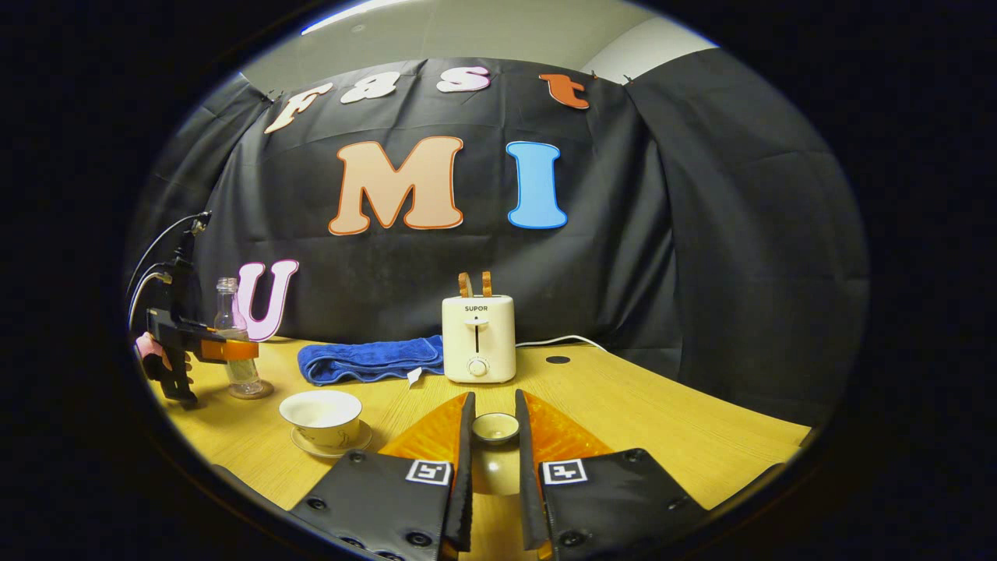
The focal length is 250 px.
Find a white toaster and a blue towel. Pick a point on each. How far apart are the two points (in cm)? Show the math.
White toaster: pixel (479, 318), depth ≈ 41.2 cm
Blue towel: pixel (371, 361), depth ≈ 45.1 cm
Offset in the image plane ≈ 25.7 cm
Depth offset = 45.1 − 41.2 = 3.9 cm
Straight-line distance = √(offset in the image plane² + depth offset²) = √(25.7² + 3.9²) = 26.0 cm
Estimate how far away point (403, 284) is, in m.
0.671
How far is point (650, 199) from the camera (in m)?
0.618
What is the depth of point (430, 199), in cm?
63.0
